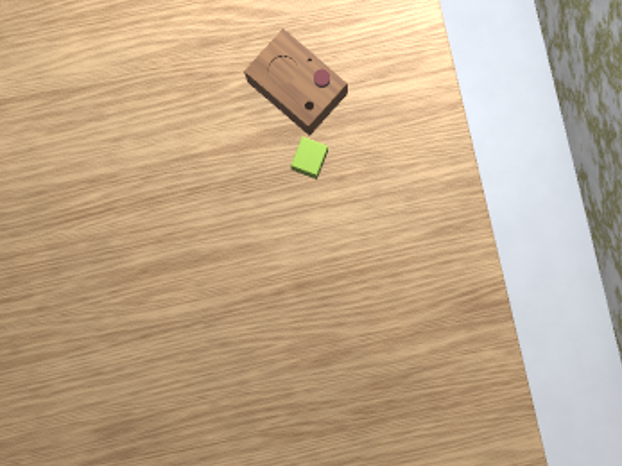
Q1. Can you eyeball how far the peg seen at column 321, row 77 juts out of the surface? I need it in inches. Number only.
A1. 0.4

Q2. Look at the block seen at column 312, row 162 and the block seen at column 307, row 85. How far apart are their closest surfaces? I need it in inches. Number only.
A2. 0.3

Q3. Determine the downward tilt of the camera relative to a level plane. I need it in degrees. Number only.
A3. 81

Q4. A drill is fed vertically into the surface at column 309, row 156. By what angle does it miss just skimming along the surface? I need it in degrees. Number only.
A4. 90

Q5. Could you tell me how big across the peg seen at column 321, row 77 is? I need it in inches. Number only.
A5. 0.7

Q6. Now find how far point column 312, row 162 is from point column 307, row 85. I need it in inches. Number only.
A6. 3.3

